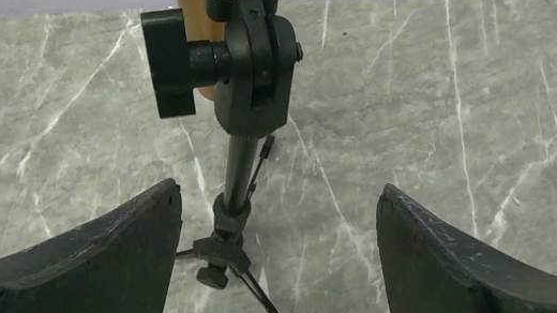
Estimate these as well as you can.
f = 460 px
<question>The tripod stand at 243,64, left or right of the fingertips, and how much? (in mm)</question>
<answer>left 6 millimeters</answer>
